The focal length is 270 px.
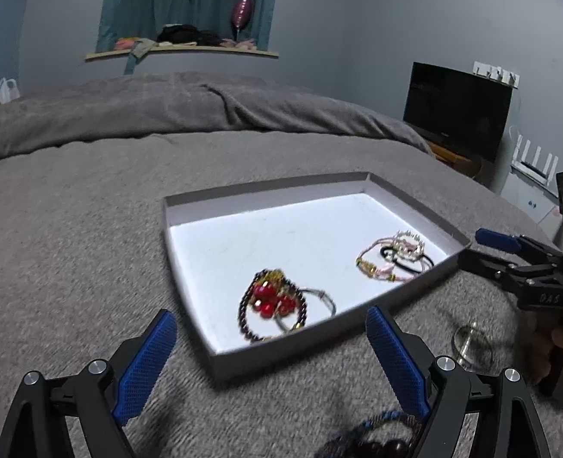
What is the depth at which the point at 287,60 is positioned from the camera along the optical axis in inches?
81.86

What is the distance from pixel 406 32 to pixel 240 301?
234.6cm

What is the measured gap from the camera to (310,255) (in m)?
0.26

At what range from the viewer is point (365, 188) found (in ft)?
1.30

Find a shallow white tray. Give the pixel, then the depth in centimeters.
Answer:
(195,209), 28.0 centimeters

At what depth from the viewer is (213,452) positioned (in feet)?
0.33

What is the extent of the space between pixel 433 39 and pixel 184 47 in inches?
75.57

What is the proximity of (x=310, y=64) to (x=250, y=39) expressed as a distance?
0.62m

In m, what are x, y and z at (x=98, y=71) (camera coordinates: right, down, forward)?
(-1.420, -1.262, 1.446)

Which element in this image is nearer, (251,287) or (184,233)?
(251,287)

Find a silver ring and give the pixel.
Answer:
[487,351]

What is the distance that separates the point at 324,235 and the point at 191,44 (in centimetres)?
224.2

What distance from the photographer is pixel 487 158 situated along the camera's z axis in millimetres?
1091

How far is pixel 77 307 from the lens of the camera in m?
0.16

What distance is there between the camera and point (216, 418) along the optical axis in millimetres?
119

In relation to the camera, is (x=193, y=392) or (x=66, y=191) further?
(x=66, y=191)

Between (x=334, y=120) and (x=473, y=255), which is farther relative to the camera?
(x=334, y=120)

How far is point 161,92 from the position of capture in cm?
61.9

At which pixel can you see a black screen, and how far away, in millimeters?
(458,114), 1198 millimeters

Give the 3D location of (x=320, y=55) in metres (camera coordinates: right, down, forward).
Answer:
(0.387, -1.667, 2.145)
